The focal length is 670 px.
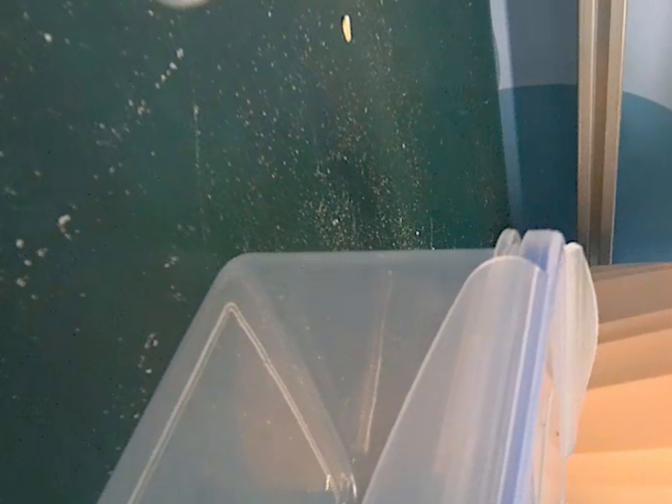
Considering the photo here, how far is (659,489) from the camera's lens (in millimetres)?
385

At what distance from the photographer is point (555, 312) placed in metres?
0.149

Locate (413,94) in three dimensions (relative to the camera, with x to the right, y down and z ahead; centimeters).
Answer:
(3.7, -6.4, 30.5)

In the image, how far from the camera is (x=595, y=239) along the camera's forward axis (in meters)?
0.517

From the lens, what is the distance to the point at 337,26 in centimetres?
23.1

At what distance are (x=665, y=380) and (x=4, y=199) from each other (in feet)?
1.230

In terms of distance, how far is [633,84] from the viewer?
46.0 centimetres

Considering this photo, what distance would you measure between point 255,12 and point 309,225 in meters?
0.061

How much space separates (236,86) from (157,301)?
0.186ft

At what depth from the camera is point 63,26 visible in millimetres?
127

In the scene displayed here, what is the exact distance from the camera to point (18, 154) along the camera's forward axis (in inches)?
4.69

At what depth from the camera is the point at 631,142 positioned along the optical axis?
0.490m

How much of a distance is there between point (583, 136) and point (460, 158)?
120 mm

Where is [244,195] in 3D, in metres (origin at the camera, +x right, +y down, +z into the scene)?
(-0.022, -0.012, 0.182)

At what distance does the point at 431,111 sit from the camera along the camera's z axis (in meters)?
0.335

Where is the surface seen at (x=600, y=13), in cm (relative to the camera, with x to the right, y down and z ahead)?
(16.4, -13.4, 40.7)

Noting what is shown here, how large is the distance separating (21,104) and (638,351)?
0.375 meters
